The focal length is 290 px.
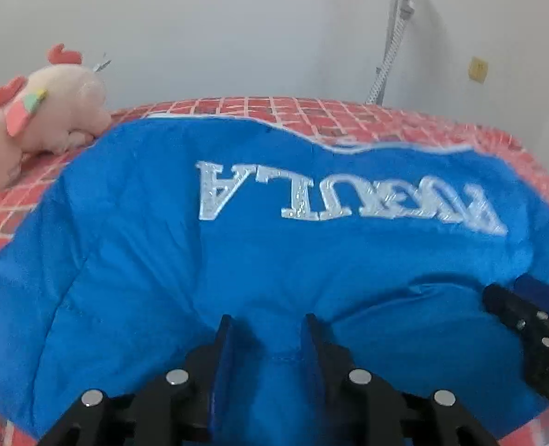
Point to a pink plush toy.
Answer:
[30, 124]

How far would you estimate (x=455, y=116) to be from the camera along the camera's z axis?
915 millimetres

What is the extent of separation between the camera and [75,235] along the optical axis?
126mm

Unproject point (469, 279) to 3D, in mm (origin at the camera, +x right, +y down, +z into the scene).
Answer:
(108, 28, 128)

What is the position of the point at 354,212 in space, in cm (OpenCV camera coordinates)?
(4.4, -0.6, 15.4)

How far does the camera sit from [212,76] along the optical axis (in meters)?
0.84

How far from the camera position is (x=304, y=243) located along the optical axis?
0.14 m

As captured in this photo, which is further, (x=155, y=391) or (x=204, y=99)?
(x=204, y=99)

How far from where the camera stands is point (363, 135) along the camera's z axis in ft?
1.28

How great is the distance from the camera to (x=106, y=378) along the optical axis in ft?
0.27

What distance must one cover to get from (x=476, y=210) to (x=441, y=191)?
1.29 inches

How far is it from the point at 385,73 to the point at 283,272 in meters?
0.79

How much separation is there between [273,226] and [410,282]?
0.07 m

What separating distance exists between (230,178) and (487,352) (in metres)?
0.17

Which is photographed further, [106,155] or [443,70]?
[443,70]

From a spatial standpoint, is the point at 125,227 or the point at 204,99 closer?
the point at 125,227

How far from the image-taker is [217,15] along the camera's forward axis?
703 mm

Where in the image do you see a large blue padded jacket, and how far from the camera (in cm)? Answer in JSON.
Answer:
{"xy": [247, 258], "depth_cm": 13.4}

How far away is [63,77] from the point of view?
0.30m
